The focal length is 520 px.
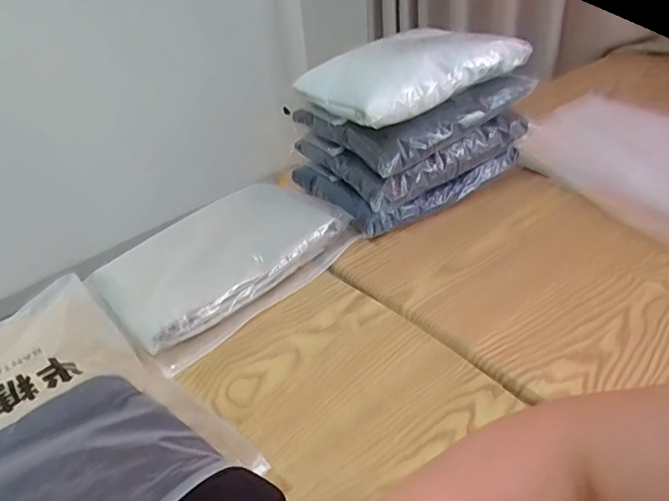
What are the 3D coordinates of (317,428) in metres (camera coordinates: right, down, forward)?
(-0.016, 0.170, 0.493)

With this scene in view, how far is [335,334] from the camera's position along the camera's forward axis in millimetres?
595

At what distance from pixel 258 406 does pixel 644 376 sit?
0.379m

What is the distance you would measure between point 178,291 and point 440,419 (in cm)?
32.6

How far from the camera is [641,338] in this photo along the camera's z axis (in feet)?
1.775

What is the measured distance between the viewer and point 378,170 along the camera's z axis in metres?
0.676

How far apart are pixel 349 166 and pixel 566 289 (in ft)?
1.070

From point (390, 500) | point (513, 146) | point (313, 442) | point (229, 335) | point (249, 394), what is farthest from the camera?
point (513, 146)

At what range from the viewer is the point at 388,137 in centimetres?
67.5

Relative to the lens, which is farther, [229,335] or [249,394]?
[229,335]

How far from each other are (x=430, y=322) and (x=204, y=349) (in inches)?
10.14

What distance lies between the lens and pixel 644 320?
0.557 meters

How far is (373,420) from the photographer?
0.496 m

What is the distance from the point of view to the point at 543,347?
0.542 meters

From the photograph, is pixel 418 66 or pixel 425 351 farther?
pixel 418 66

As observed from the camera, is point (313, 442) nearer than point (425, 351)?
Yes

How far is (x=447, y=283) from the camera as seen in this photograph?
0.637m

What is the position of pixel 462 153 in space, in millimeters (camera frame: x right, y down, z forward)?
(187, -141, 755)

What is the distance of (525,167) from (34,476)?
0.785 m

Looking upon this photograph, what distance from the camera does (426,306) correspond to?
1.989 feet

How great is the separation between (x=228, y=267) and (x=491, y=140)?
43.1 cm

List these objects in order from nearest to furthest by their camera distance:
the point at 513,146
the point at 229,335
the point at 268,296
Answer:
the point at 229,335 → the point at 268,296 → the point at 513,146

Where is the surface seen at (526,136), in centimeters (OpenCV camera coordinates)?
(30.5, -18.2, 82.4)
